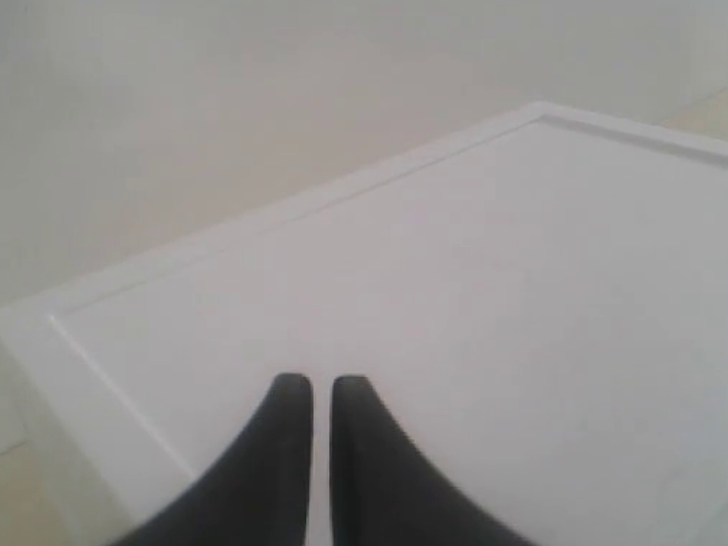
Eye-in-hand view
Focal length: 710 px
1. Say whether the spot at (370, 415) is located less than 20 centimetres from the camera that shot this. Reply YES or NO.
YES
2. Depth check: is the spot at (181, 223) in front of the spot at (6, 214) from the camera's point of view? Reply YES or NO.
NO
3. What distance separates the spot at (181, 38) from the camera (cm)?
about 45.7 centimetres
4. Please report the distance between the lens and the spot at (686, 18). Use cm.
about 90.5 centimetres
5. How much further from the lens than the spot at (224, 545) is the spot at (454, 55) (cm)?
about 58.1 centimetres
